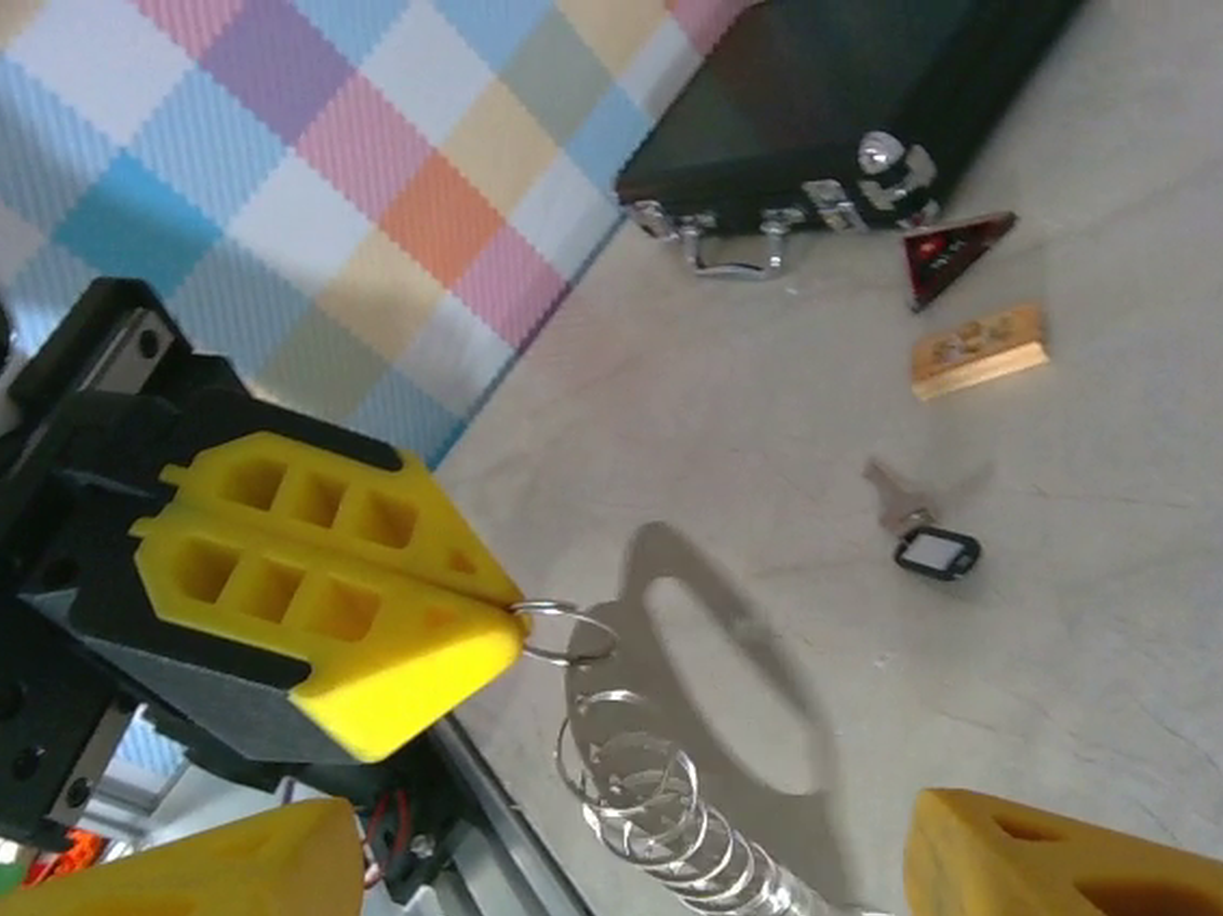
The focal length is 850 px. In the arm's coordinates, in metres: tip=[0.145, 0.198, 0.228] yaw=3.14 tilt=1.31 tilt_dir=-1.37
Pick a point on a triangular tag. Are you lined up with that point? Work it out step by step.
Triangular tag: pixel (941, 253)
Where the gripper would land if it went straight down: below the image
Gap right in the image: about 0.052 m
Gap up in the image: about 0.380 m
Image right, in the arm's axes = (cos(yaw), sin(yaw)) = (cos(3.14), sin(3.14)) = (-1.000, 0.002)
Image up, in the arm's axes = (-sin(yaw), cos(yaw)) = (-0.002, -1.000)
Move = gap right * image right + gap up * image up = 0.052 * (-1.000, 0.002) + 0.380 * (-0.002, -1.000) = (-0.053, -0.380) m
Target = tip + move = (0.145, 0.198) + (-0.053, -0.380) = (0.092, -0.182) m
Length of the move = sqrt((-0.053)^2 + (-0.380)^2) = 0.384 m
Lined up (within 0.02 m)? 0.384 >= 0.02, so no
